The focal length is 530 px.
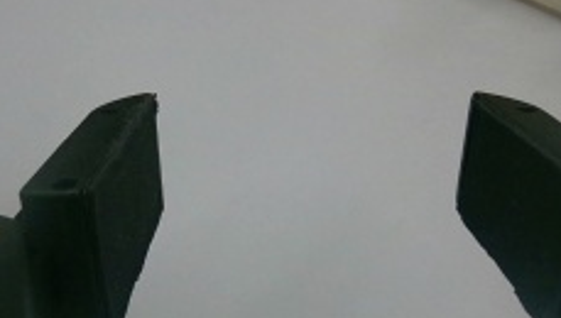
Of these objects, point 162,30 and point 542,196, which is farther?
point 162,30

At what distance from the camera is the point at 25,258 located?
0.07 meters

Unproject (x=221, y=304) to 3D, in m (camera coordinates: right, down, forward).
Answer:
(-0.023, 0.057, 0.208)

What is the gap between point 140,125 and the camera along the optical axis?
0.09 metres

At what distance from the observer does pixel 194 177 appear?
0.25 meters

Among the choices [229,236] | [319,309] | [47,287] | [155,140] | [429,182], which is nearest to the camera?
[47,287]

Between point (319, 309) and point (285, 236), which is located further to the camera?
point (285, 236)

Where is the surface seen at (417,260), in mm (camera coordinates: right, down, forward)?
(60, 45, 234)

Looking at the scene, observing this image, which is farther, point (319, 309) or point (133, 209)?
point (319, 309)

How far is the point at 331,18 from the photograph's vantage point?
1.228 feet

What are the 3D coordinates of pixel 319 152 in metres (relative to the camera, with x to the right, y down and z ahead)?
(0.020, -0.003, 0.276)

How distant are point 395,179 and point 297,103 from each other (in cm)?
7.3

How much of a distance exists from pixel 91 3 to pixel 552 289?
345 millimetres

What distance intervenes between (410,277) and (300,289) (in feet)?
0.16

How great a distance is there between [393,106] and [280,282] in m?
0.14

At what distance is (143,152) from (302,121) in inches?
7.98

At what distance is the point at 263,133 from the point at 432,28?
0.17 m

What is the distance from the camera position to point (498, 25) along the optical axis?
1.284 feet

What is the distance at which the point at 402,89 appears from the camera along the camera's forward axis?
0.32 meters

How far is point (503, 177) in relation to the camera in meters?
0.09

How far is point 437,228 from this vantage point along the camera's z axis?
0.25 m

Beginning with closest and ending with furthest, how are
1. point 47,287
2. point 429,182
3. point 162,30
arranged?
point 47,287 < point 429,182 < point 162,30

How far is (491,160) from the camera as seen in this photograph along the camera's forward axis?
97 millimetres
